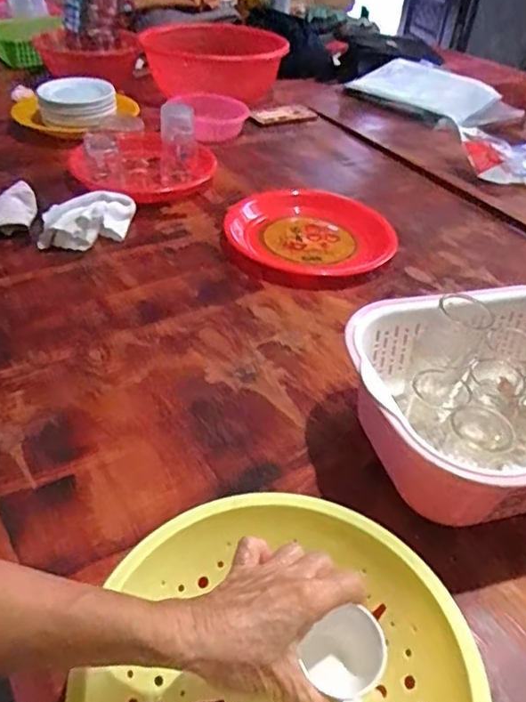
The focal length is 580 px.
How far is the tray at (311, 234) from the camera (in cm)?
92.3
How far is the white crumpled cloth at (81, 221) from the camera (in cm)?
87.7
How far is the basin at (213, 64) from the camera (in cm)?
144.2
